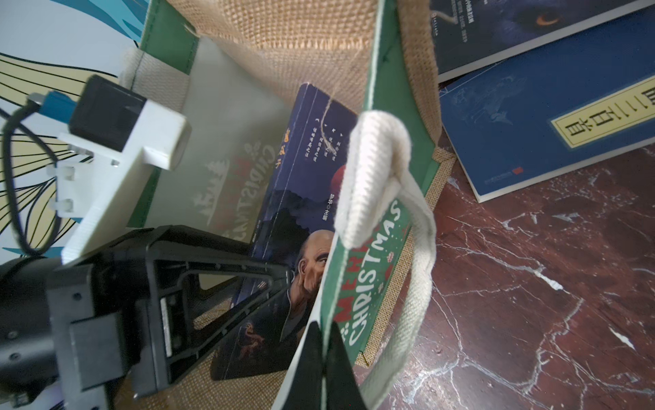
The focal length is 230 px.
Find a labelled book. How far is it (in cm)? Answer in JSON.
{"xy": [552, 125], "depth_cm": 21.1}
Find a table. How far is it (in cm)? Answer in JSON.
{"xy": [531, 284], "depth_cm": 21.4}
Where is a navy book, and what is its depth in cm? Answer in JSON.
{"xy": [305, 199], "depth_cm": 16.9}
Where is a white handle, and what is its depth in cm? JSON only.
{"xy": [375, 170], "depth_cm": 6.7}
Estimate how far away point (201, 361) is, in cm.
12.2
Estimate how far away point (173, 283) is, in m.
0.12
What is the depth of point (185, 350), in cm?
11.7
